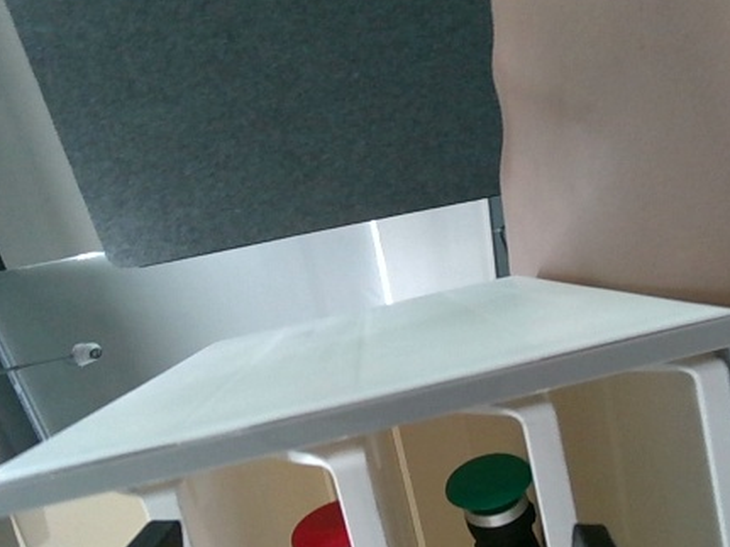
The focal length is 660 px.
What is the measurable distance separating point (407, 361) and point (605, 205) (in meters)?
0.18

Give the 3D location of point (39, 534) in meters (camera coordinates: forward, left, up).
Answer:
(0.252, 0.123, -0.099)

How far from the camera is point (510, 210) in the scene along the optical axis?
0.62 m

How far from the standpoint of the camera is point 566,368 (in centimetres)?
21.5

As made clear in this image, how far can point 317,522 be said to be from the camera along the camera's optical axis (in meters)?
0.27

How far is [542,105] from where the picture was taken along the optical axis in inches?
18.04

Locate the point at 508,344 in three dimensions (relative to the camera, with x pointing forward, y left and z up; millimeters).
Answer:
(248, -56, -27)

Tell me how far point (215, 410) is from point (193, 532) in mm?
47

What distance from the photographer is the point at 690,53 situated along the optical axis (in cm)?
25.2

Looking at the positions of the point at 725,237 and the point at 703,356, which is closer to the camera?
the point at 703,356

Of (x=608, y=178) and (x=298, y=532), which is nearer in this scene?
(x=298, y=532)

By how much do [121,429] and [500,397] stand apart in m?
0.15

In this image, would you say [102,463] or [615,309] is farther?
[615,309]

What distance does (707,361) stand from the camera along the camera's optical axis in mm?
223

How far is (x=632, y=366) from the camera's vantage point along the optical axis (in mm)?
216

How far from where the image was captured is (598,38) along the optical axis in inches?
13.42

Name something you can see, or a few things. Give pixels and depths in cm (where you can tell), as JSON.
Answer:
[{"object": "cabinet", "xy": [381, 363]}, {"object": "green-capped button", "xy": [485, 483], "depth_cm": 27.7}, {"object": "red-capped button", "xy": [326, 534], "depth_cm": 26.4}]

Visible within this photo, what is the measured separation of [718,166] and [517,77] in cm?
29.3
